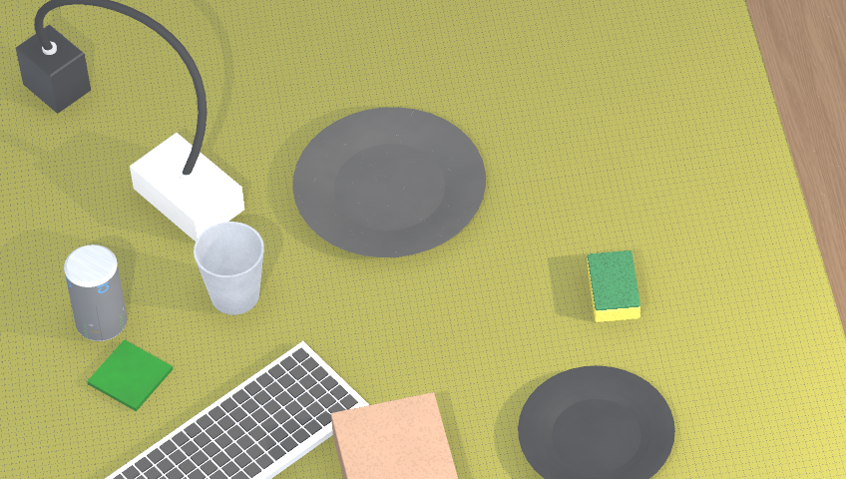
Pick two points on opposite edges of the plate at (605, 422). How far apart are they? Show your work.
Actual span ≈ 18.9 cm
Endpoints: (519, 422), (673, 422)
Span in the image = 673 − 519 = 154 px
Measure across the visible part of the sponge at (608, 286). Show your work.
Actual span ≈ 5.8 cm
Endpoints: (591, 289), (636, 282)
Span in the image = √((636 − 591)² + (289 − 282)²) = 46 px
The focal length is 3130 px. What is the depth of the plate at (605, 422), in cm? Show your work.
Distance from the camera = focal length × actual span ÷ span in the image = 3130 × 18.9 ÷ 154 = 384.1 cm
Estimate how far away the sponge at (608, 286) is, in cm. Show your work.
Distance from the camera = focal length × actual span ÷ span in the image = 3130 × 5.8 ÷ 46 = 394.7 cm
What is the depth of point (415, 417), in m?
3.81
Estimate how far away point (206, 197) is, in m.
4.04
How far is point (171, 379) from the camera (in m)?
3.92
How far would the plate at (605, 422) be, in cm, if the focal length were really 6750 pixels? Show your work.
Distance from the camera = focal length × actual span ÷ span in the image = 6750 × 18.9 ÷ 154 = 828.4 cm
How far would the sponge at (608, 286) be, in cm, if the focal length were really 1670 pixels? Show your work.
Distance from the camera = focal length × actual span ÷ span in the image = 1670 × 5.8 ÷ 46 = 210.6 cm
